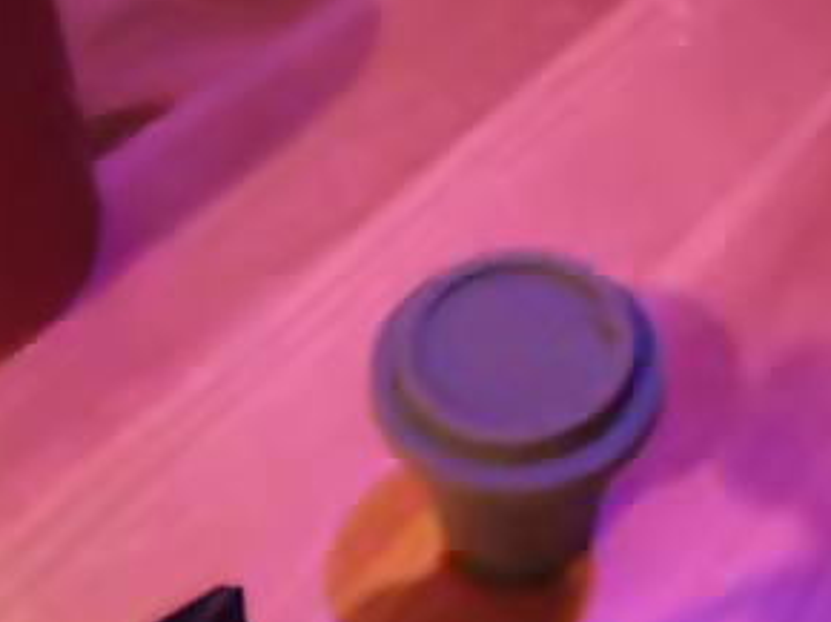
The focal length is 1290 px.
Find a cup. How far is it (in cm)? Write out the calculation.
Location: (520, 371)
Edge pixels: (414, 471), (655, 339)
Size in the image = √((655 - 414)² + (471 - 339)²) = 275 px
Physical size ≈ 3.4 cm
Depth = focal length × physical size / size in the image = 1290 × 3.4 / 275 = 15.9 cm
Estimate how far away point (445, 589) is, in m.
0.181
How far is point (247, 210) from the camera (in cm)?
22.4
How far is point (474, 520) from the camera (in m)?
0.162
